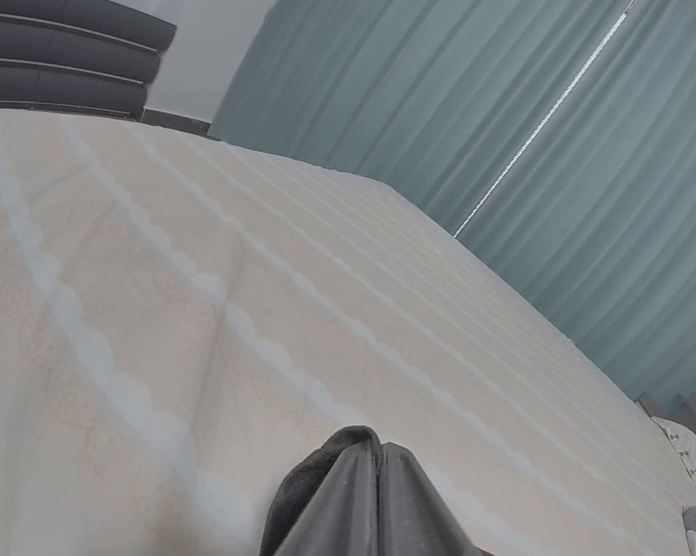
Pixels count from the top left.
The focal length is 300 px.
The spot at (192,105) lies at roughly 1.77m from the camera.
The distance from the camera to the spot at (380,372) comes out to 0.20m.
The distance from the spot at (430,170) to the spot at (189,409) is 1.40m.
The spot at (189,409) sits 0.11m from the camera.
